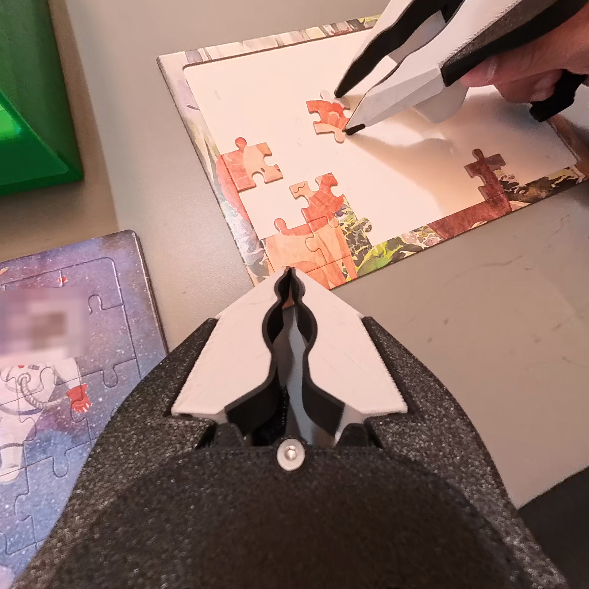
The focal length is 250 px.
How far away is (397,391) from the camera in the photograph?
6.9 cm

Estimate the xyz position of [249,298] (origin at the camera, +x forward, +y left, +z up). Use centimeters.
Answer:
(10.6, 1.9, -0.2)

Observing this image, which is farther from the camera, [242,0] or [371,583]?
[242,0]

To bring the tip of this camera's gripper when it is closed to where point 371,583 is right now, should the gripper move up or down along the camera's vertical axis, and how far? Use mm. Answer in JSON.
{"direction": "down", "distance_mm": 58}

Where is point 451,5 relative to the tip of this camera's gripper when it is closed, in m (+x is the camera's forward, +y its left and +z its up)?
(0.001, -0.098, 0.165)

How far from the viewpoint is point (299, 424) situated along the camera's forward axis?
5.35 inches

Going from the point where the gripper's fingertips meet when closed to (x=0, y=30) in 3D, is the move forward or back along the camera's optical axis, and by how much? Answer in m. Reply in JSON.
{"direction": "back", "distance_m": 0.042}

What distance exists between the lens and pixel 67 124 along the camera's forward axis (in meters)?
0.16

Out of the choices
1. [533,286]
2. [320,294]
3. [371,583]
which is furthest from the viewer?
[533,286]

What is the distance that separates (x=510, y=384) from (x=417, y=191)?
142mm

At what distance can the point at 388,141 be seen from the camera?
191 mm

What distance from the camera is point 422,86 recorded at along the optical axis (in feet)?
0.48

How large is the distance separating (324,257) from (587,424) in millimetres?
191

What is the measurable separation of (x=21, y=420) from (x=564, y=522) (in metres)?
0.27

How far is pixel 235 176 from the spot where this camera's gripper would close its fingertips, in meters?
0.08

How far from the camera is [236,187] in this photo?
16.8cm

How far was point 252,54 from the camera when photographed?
0.20 m

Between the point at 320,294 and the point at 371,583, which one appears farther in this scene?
the point at 320,294

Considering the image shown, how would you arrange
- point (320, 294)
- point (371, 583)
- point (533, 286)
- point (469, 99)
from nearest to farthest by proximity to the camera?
point (371, 583)
point (320, 294)
point (533, 286)
point (469, 99)

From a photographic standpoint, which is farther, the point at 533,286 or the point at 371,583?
the point at 533,286

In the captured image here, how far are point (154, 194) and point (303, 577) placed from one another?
0.19 meters

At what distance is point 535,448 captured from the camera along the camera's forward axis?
0.14 metres

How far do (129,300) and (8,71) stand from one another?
11.0 centimetres

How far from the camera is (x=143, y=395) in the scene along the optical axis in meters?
0.07

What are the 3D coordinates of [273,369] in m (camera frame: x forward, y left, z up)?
(0.075, 0.006, -0.023)

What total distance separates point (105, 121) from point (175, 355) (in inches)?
7.52

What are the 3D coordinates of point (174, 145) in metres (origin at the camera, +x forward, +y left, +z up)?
(0.172, 0.084, 0.103)
